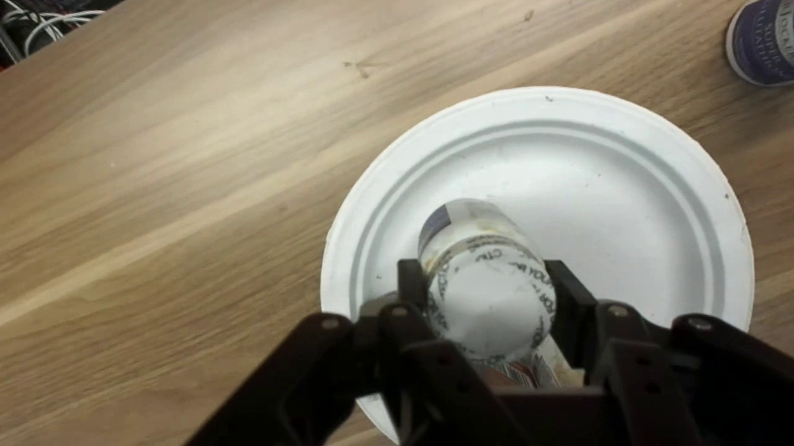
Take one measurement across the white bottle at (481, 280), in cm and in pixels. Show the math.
True size ≈ 3.6 cm
Opposite edges: (429, 288), (546, 271)
Size in pixels = √((546 − 429)² + (288 − 271)²) = 118 px
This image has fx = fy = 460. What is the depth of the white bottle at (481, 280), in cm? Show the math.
Distance from the camera = focal length × true size ÷ size in pixels = 460 × 3.6 ÷ 118 = 14.0 cm
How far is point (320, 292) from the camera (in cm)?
24.5
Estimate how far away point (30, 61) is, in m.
0.257
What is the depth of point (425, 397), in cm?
8.8
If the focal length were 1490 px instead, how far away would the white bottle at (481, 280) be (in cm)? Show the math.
Distance from the camera = focal length × true size ÷ size in pixels = 1490 × 3.6 ÷ 118 = 45.5 cm
